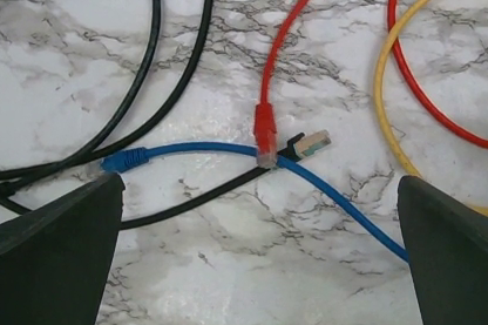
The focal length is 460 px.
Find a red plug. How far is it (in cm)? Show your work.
Location: (265, 127)
Edges: (265, 103), (265, 167)
Span in the image = 167 - 103 = 64 px
Actual span ≈ 4.4 cm
Depth = focal length · actual span / span in the image = 460 · 4.4 / 64 = 31.6 cm
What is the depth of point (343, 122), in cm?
32.2
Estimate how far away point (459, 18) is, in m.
0.325
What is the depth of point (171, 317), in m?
0.315
